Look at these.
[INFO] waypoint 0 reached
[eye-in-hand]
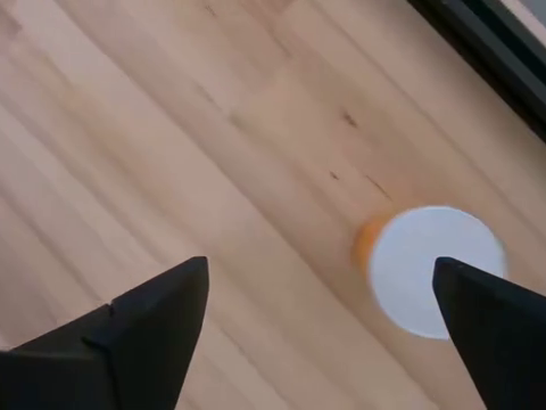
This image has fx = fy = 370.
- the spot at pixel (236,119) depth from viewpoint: 19.4 cm
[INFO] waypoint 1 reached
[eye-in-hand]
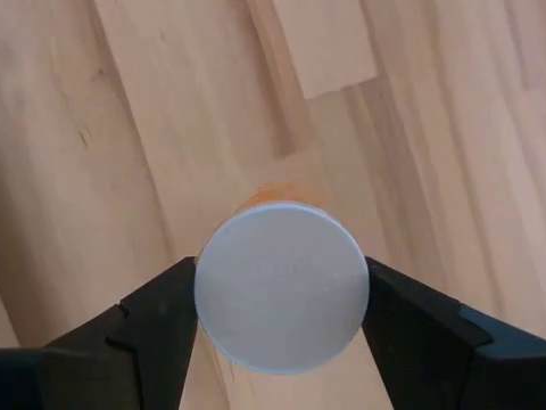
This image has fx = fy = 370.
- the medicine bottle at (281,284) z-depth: 8.8 cm
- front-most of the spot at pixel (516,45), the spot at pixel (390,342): The spot at pixel (390,342)
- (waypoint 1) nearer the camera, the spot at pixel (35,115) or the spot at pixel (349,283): The spot at pixel (349,283)
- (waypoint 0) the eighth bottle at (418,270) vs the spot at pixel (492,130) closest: The eighth bottle at (418,270)
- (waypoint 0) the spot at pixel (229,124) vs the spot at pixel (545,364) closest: The spot at pixel (545,364)
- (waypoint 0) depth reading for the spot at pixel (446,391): 18.3 cm
